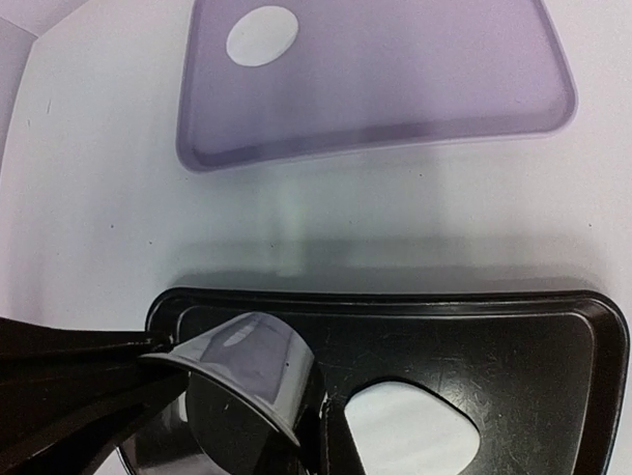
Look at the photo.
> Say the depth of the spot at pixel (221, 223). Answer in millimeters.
269
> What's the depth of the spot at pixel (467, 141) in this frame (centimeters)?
21.8
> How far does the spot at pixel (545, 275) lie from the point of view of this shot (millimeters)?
195
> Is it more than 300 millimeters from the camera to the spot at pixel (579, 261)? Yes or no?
no
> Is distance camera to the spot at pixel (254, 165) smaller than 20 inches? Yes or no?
yes
